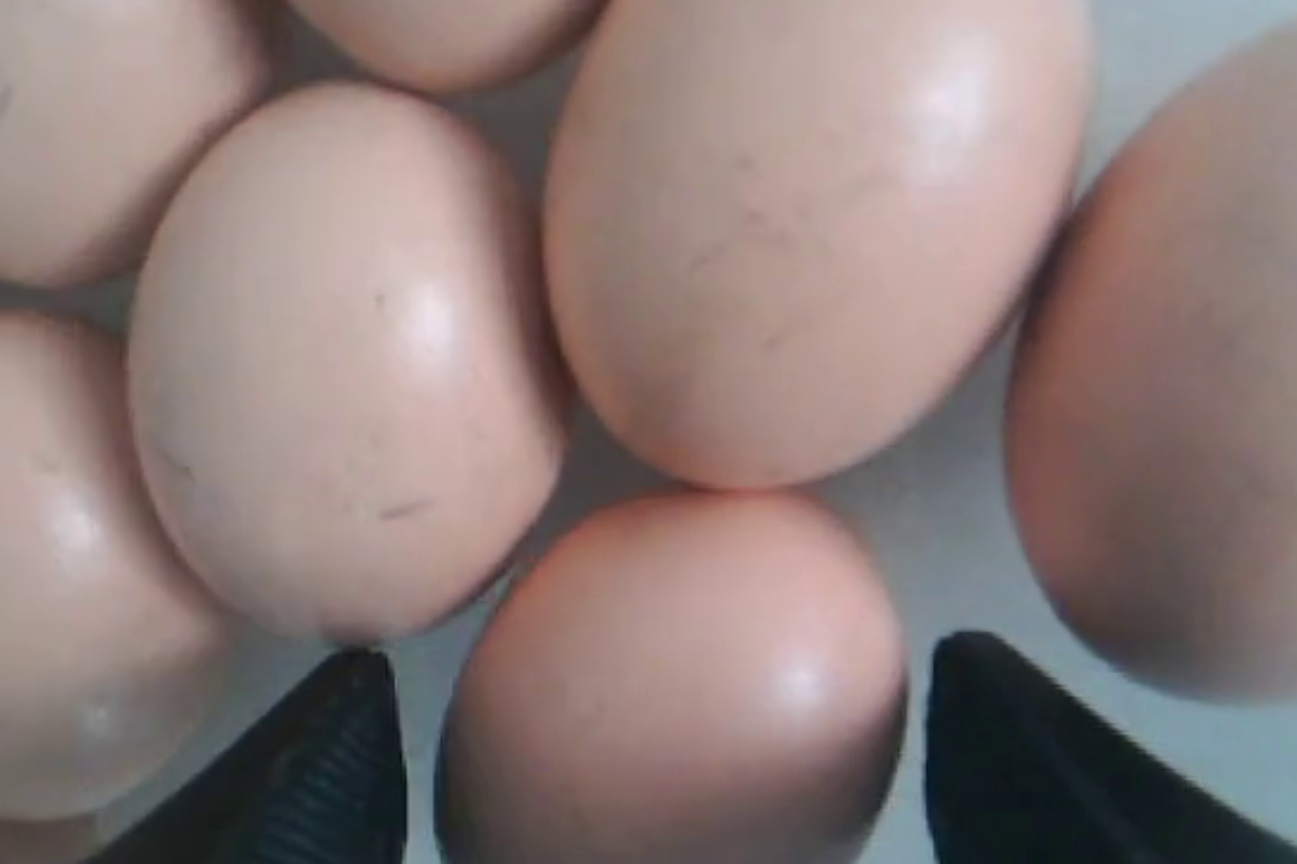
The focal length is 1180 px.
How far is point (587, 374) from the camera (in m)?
0.101
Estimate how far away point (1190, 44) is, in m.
0.123
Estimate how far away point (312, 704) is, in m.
0.103
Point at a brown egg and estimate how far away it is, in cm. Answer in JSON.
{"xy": [678, 712], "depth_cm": 9.9}
